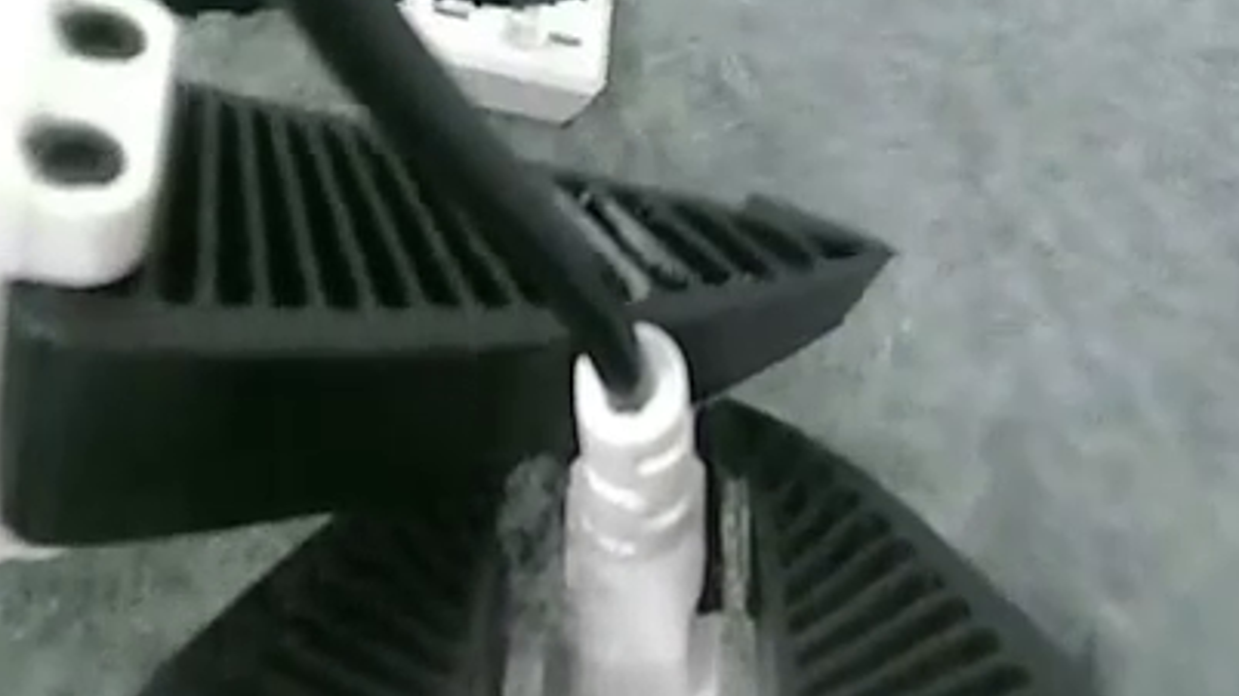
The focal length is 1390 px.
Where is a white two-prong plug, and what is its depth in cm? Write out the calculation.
Location: (630, 623)
Edges: (565, 538), (707, 538)
Apparent size = 707 − 565 = 142 px
Actual size ≈ 1.2 cm
Depth = focal length × actual size / apparent size = 1390 × 1.2 / 142 = 11.7 cm
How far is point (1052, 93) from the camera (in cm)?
30.7
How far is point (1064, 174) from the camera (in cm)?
30.2
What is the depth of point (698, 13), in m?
0.288
